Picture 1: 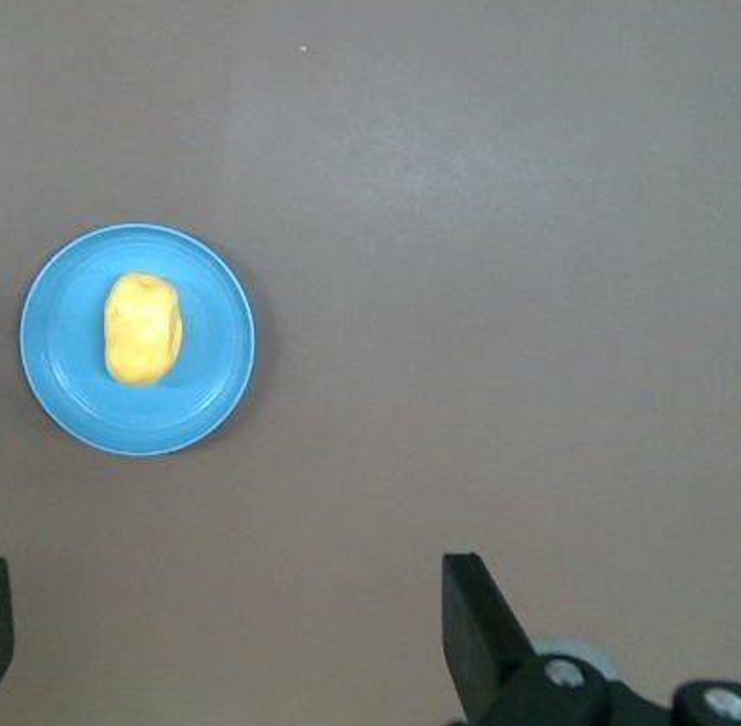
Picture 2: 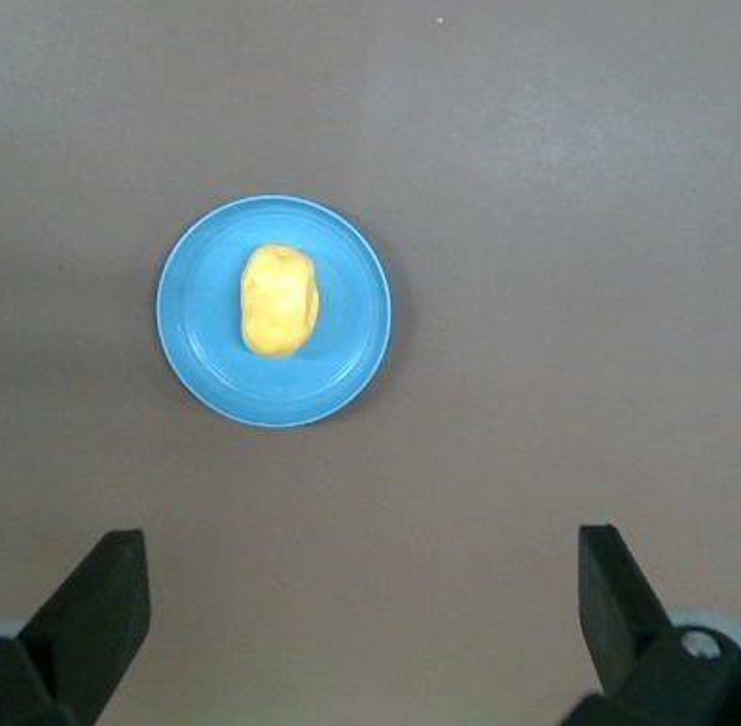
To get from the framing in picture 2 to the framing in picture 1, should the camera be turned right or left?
right
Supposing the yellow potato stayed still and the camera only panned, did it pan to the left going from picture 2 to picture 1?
no
